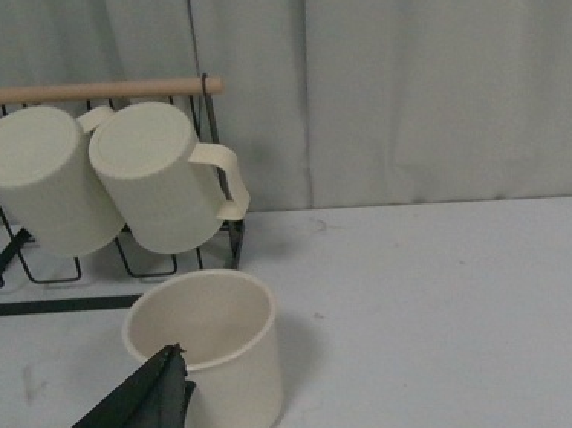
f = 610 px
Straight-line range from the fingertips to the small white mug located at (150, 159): 36.1 cm.
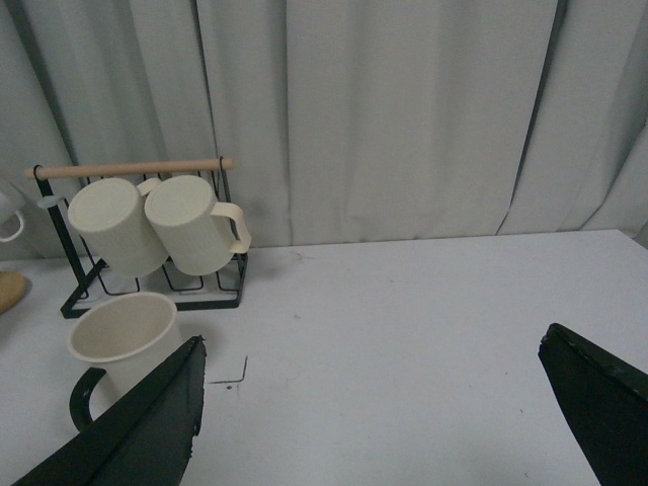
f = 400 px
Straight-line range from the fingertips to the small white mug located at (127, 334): 38.8 cm.
